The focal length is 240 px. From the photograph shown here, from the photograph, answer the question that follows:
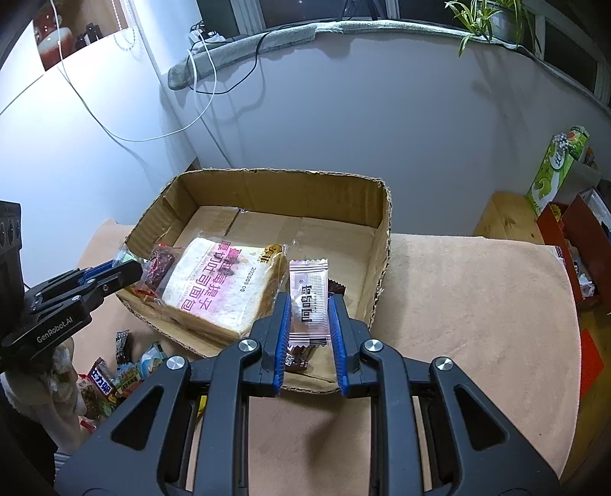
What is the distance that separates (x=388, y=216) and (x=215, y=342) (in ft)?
0.572

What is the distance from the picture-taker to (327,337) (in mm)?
120

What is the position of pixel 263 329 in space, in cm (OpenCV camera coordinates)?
(-1.8, 3.6, 9.1)

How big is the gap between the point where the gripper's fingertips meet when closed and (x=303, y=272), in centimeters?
1.9

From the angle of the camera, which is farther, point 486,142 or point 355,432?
point 486,142

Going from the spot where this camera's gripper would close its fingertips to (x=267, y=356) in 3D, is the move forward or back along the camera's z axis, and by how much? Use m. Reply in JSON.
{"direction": "back", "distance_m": 0.054}

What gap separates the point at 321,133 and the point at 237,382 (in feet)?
1.974

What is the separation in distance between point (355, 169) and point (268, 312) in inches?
21.62

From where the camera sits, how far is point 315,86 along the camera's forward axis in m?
0.464

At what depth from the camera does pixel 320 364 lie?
16.4 centimetres

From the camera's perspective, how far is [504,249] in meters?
0.193

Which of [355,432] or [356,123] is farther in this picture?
[356,123]

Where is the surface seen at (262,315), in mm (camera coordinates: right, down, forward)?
(-34, 57, 171)

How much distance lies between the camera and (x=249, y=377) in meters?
0.067

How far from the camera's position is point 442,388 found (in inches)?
2.15

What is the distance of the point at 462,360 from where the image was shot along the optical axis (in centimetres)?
14.7

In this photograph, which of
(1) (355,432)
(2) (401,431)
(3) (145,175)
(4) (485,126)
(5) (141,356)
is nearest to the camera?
(2) (401,431)

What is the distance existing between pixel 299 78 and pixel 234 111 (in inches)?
8.17

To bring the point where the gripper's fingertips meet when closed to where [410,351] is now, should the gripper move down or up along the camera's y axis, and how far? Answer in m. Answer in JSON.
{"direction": "down", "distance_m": 0.055}

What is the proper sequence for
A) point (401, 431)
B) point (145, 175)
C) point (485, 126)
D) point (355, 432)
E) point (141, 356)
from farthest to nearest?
point (145, 175) > point (485, 126) > point (141, 356) > point (355, 432) > point (401, 431)

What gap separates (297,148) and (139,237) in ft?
1.627

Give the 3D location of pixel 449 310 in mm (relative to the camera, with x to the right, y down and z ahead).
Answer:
(127, 62, 176)

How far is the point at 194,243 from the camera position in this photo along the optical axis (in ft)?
0.723

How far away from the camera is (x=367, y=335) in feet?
0.291

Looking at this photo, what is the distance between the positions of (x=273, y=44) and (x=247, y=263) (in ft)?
1.622

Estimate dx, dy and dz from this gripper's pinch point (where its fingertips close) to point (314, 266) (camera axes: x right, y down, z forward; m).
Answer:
(0.003, -0.022, 0.005)

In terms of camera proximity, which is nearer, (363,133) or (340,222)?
(340,222)
